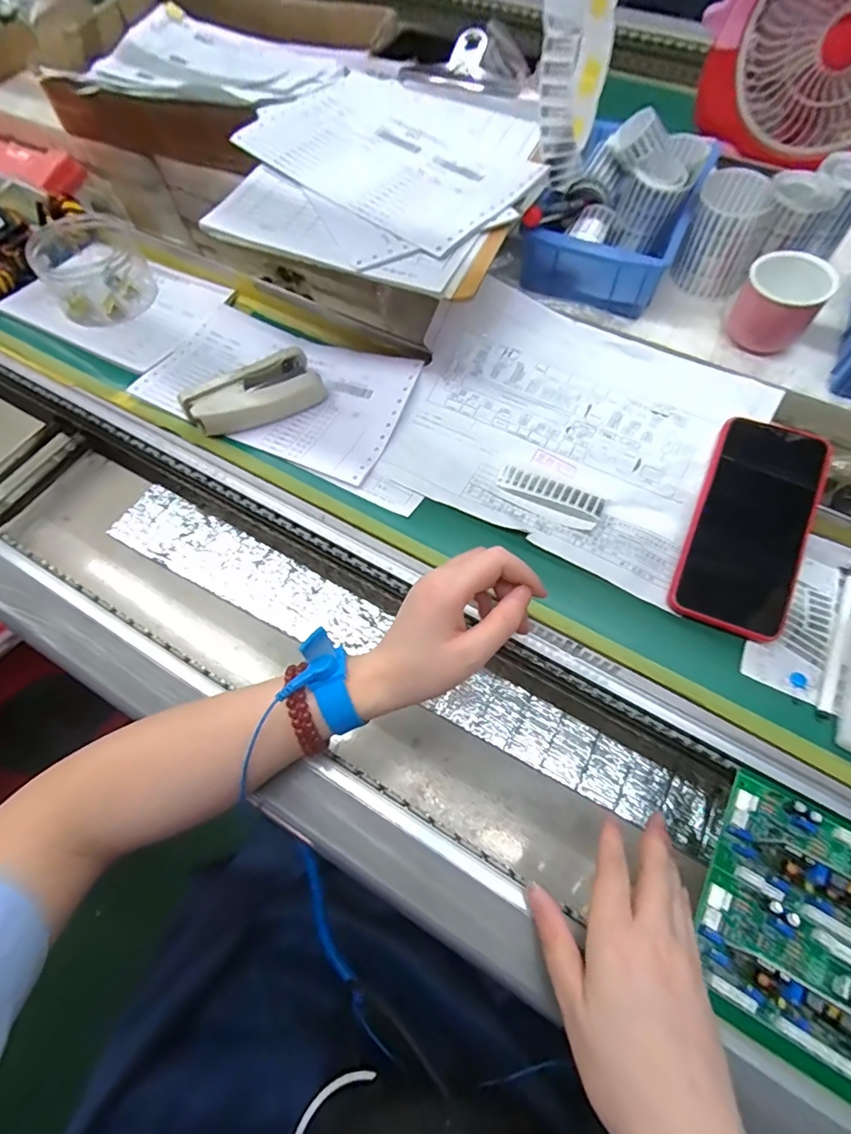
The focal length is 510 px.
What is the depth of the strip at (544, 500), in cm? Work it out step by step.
Edges: (498, 475), (600, 518)
True size across the view ≈ 8.9 cm
Size in the image = √((600 - 498)² + (518 - 475)²) = 111 px
Distance = focal length · true size / size in the image = 510 · 8.9 / 111 = 40.9 cm
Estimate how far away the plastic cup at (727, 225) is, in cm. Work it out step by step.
Edges: (748, 168), (699, 298)
True size across the view ≈ 12.4 cm
Size in the image = √((748 - 699)² + (298 - 168)²) = 139 px
Distance = focal length · true size / size in the image = 510 · 12.4 / 139 = 45.5 cm
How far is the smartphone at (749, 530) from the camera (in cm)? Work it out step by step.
Edges: (781, 425), (719, 630)
True size across the view ≈ 15.8 cm
Size in the image = √((781 - 719)² + (630 - 425)²) = 214 px
Distance = focal length · true size / size in the image = 510 · 15.8 / 214 = 37.7 cm
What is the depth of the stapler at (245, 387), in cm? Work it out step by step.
Edges: (193, 424), (315, 371)
True size across the view ≈ 12.0 cm
Size in the image = √((315 - 193)² + (424 - 371)²) = 133 px
Distance = focal length · true size / size in the image = 510 · 12.0 / 133 = 46.0 cm
